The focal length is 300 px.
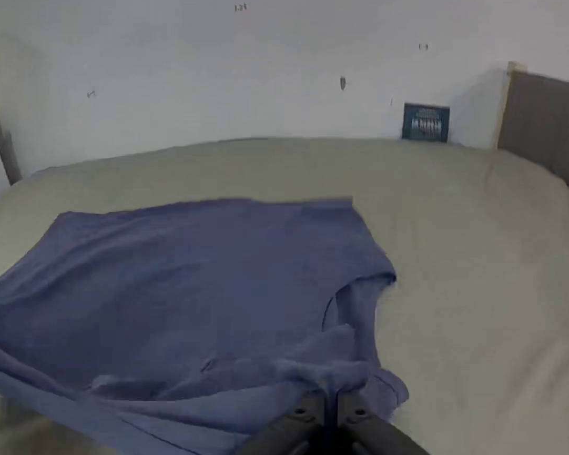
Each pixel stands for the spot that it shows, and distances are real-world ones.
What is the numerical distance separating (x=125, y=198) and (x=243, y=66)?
1.963 feet

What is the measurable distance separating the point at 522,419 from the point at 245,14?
3.827 feet

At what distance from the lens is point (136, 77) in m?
0.970

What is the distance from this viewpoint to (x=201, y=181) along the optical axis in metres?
0.670

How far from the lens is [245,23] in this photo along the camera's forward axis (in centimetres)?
86.2

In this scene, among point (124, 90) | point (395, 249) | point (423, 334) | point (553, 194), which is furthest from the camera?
point (124, 90)

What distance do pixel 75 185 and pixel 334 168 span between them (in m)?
0.787

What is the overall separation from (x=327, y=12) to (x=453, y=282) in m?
0.924

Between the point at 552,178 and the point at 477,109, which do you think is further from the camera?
the point at 477,109

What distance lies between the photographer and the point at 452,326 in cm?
27.0

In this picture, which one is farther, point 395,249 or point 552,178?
point 552,178

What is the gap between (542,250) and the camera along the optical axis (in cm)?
34.7

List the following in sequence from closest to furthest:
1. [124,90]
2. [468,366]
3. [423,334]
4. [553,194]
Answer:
[468,366], [423,334], [553,194], [124,90]

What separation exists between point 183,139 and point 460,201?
965mm

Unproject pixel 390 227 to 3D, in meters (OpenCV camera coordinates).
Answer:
(0.161, -0.002, 0.437)

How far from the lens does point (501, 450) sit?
0.499ft

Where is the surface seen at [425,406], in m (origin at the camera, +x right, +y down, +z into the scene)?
(0.117, 0.153, 0.205)

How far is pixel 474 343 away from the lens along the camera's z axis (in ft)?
0.809

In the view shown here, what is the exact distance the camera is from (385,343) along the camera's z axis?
0.876ft

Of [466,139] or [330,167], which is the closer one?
[330,167]

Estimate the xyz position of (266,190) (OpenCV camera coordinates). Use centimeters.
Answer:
(-3.7, -7.4, 59.0)

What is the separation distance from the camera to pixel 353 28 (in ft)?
2.749

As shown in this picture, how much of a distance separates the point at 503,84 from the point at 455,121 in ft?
0.799
